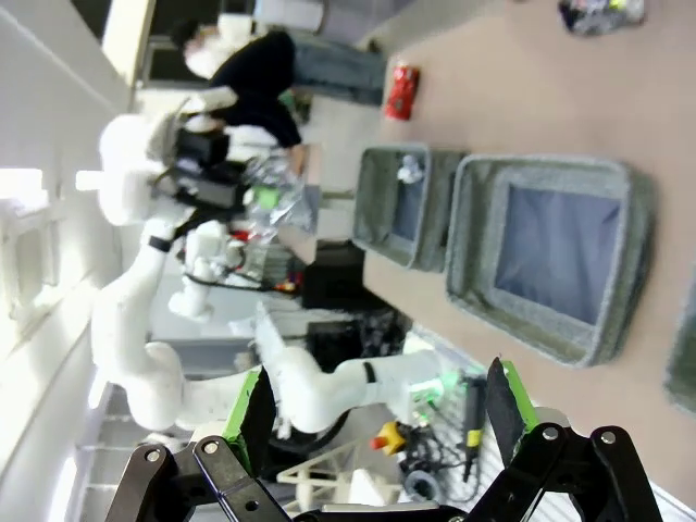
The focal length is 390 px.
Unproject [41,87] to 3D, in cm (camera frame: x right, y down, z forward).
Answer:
(-210.1, -126.5, 199.0)

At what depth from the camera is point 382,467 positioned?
2499 millimetres

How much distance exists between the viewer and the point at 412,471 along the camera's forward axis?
955mm

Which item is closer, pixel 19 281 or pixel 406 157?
pixel 406 157

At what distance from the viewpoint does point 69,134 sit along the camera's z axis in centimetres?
273.1

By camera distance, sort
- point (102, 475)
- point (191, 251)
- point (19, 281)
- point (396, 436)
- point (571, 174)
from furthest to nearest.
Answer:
point (102, 475) > point (19, 281) > point (191, 251) > point (396, 436) > point (571, 174)

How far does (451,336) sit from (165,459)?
661 millimetres

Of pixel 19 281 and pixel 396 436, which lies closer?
pixel 396 436

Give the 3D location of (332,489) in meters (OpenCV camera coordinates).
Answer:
(-0.086, 1.525, 2.497)

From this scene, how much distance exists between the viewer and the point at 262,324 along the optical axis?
2.674 m

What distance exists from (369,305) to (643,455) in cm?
180.6

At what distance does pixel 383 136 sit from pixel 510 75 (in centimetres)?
45.4

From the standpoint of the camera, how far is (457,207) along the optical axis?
0.573 m

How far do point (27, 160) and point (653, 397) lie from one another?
10.207ft

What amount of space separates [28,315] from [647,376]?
3087 mm

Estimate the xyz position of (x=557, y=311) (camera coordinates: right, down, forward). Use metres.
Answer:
(0.281, 0.055, 0.477)

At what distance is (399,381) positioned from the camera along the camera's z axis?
91.1 cm

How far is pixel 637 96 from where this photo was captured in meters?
0.345

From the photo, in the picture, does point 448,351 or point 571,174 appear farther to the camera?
point 448,351

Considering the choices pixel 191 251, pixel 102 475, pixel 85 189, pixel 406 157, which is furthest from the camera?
pixel 85 189

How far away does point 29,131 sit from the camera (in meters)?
1.969

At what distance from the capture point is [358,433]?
2887 millimetres

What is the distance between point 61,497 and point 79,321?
173.7 centimetres
